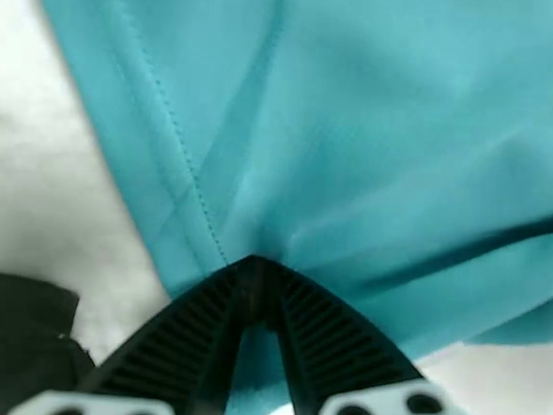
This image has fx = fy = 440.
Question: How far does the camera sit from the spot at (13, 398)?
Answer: It's roughly 9.7 cm from the lens.

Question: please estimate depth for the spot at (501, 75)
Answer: About 11.0 cm from the camera.

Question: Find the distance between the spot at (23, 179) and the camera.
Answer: Roughly 10.6 cm from the viewpoint.

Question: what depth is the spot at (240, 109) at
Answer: 10.5 cm.

